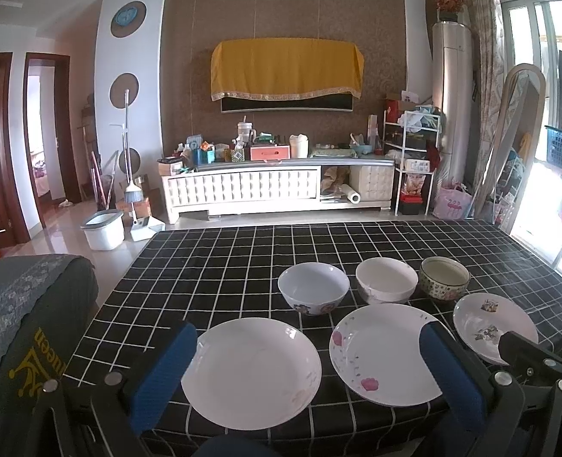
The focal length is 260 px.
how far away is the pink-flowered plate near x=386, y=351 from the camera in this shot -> It's roughly 0.328 metres from the lens.
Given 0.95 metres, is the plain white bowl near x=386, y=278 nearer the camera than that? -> yes
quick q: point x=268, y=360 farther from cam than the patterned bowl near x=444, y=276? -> no
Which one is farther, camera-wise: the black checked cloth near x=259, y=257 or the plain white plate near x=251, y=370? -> My answer is the black checked cloth.
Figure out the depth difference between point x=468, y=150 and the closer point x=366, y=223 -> Looks like 1.037 metres.
